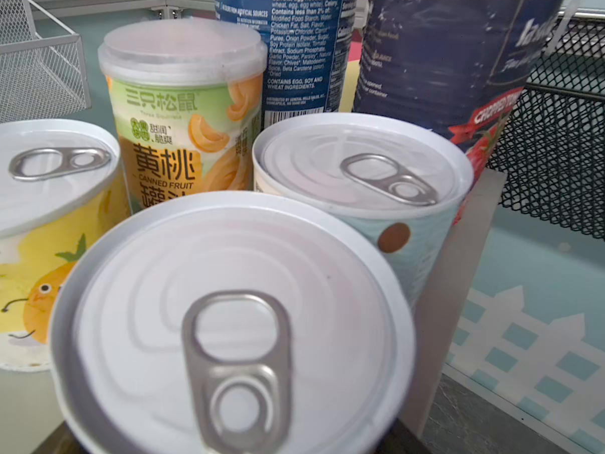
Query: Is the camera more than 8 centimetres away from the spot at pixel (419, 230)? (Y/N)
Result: Y
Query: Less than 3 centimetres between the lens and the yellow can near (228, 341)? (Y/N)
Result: N
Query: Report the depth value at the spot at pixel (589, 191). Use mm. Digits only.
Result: 255
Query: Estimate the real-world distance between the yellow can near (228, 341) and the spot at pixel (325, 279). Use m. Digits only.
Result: 0.026
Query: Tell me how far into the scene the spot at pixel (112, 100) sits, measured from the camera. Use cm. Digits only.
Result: 13.5
